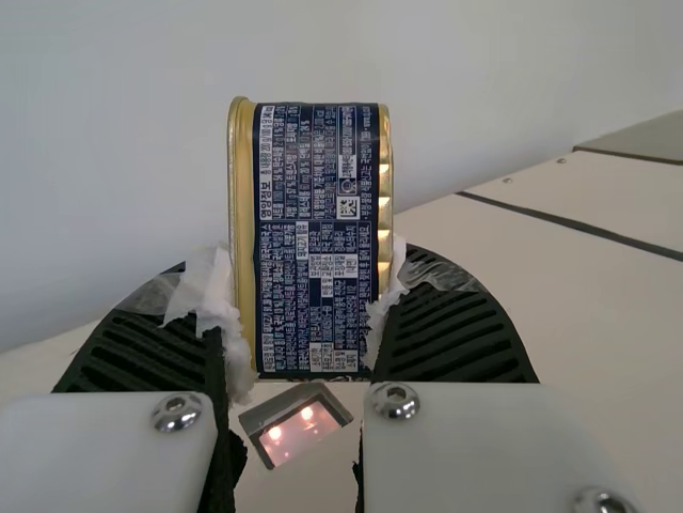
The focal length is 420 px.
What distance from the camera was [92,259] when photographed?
431mm

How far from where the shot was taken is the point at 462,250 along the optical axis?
460 mm

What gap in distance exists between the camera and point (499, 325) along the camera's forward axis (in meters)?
0.095

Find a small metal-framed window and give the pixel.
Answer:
(297, 422)

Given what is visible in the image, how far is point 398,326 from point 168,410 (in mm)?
52

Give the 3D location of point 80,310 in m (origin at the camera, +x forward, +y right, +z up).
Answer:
(0.438, -0.277, -0.065)

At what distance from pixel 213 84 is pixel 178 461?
0.444 meters

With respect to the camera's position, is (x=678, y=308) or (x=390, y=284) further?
(x=678, y=308)

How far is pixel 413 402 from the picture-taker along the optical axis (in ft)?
0.220

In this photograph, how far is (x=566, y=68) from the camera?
2.325 ft

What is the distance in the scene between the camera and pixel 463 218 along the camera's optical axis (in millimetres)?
531

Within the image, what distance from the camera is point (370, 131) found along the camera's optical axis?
111 mm

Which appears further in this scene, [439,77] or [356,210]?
[439,77]

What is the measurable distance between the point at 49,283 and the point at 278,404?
29.2 centimetres

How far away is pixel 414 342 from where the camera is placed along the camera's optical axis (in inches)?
3.58

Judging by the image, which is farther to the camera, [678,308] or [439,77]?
[439,77]

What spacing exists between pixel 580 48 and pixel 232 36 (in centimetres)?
60.4

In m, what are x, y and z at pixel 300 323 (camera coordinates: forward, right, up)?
(0.115, -0.011, -0.020)
